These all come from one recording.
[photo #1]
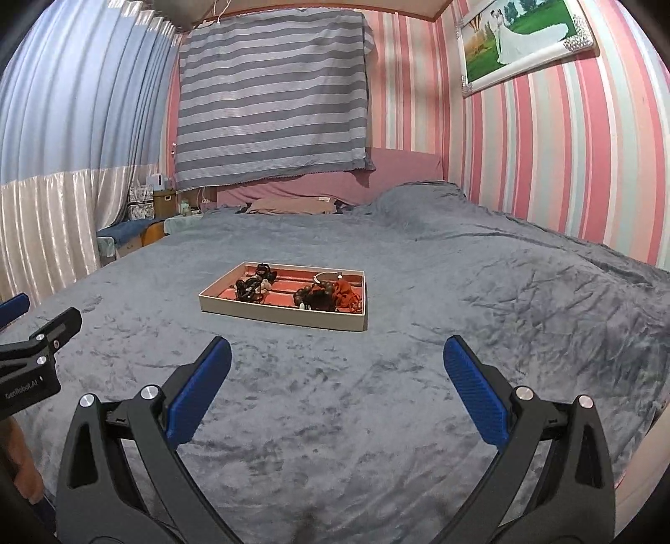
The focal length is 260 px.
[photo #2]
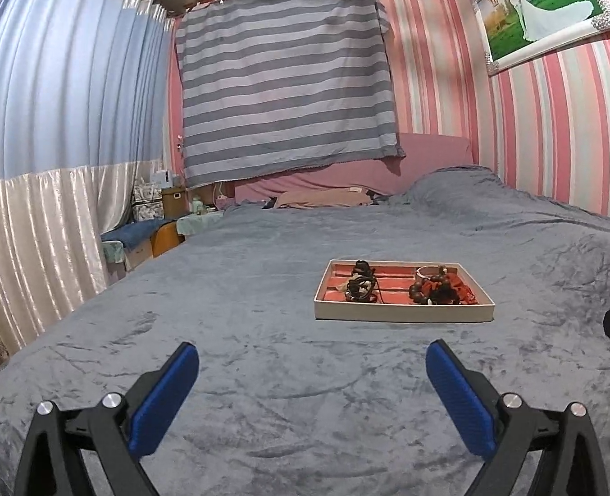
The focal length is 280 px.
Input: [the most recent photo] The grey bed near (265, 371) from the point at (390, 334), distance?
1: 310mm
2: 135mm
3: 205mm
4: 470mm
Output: 3: 205mm
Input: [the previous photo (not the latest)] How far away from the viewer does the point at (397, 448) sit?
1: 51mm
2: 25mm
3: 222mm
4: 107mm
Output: 3: 222mm
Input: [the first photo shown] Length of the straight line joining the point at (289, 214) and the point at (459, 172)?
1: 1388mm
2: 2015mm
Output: 1: 1388mm
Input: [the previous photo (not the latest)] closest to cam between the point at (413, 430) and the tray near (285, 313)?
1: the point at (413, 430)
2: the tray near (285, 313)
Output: 1: the point at (413, 430)
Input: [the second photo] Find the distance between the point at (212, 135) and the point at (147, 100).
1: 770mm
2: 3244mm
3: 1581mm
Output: 1: 770mm
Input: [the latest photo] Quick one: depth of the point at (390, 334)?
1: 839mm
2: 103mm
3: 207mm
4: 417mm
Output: 4: 417mm
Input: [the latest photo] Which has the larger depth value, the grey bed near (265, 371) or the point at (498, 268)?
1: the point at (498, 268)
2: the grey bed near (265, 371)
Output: 1: the point at (498, 268)
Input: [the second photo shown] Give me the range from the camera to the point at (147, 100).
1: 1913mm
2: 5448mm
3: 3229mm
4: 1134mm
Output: 1: 1913mm
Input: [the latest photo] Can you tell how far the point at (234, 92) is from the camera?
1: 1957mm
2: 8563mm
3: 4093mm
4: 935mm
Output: 1: 1957mm
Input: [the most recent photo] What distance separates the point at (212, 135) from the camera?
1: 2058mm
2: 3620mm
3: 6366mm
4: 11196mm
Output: 1: 2058mm
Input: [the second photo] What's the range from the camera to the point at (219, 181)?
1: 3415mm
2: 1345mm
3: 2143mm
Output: 3: 2143mm
